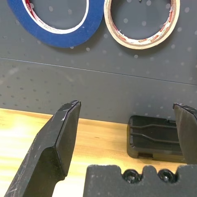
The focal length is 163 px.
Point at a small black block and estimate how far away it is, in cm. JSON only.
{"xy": [153, 141], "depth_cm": 29.5}
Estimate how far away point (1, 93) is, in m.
0.32
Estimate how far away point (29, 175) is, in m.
0.06
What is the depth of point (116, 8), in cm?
20.2
